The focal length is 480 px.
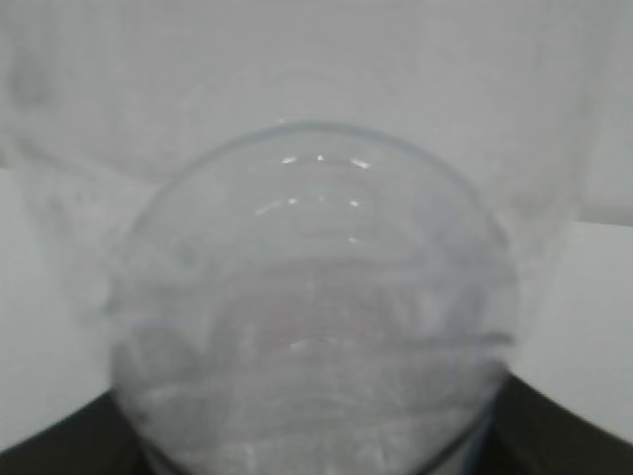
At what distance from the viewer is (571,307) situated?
233 mm

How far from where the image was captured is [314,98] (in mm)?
277

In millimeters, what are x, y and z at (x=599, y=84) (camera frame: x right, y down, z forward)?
(140, -67, 244)

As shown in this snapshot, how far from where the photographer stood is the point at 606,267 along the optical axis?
0.252 metres

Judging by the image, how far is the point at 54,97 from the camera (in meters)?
0.313

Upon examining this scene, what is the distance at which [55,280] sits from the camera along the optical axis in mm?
257

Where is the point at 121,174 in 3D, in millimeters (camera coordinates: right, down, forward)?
(-134, -31, 332)

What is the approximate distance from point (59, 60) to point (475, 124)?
24.9cm

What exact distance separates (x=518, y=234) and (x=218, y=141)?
0.621 feet

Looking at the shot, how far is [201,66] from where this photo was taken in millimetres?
280

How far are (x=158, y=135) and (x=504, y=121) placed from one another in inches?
8.29

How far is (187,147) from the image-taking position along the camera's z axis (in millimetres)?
317

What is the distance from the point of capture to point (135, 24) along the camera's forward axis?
273 mm

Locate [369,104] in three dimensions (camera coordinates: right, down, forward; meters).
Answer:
(0.028, -0.064, 0.271)

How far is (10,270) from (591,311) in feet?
0.975

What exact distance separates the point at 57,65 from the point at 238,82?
116 millimetres

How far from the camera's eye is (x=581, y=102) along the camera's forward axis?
25.2cm

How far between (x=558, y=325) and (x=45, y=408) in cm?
22.7
